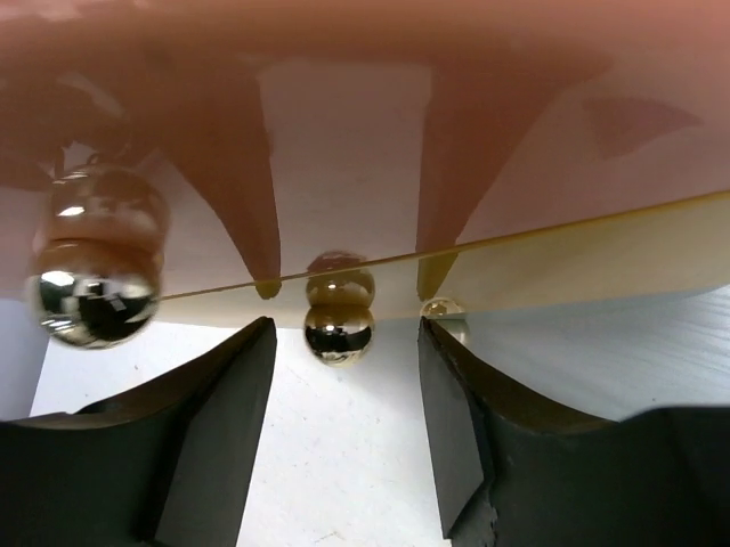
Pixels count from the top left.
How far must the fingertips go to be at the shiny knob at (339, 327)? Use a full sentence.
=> Right now, the shiny knob at (339, 327) is 0.022 meters from the gripper tips.
